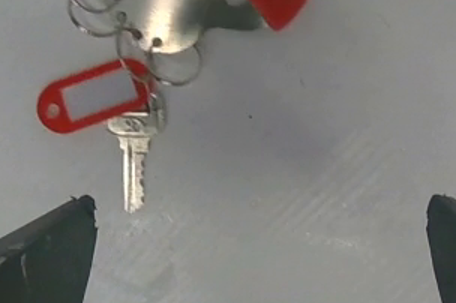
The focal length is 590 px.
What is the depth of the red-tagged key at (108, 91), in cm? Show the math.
True size: about 4.9 cm
Opposite edges: (37, 113), (147, 79)
Size in the image = sqrt((147 - 37)^2 + (113 - 79)^2) = 115 px
Depth = focal length * true size / size in the image = 590 * 4.9 / 115 = 25.1 cm
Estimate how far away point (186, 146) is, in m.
0.251
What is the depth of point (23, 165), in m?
0.246
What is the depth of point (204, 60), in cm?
24.5
